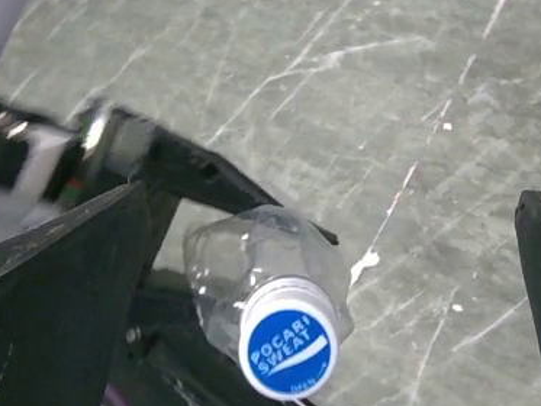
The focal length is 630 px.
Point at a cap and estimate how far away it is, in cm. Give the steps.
Position in the image: (289, 334)
Opposite edges: (287, 277), (287, 399)
Span in the image = 399 − 277 = 122 px
Physical span ≈ 3.6 cm
Distance from the camera = focal length × physical span / span in the image = 630 × 3.6 / 122 = 18.6 cm
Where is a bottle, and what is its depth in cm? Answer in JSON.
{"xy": [241, 261], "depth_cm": 24.8}
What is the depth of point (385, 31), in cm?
54.8
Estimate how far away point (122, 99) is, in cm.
64.7
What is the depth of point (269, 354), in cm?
18.4
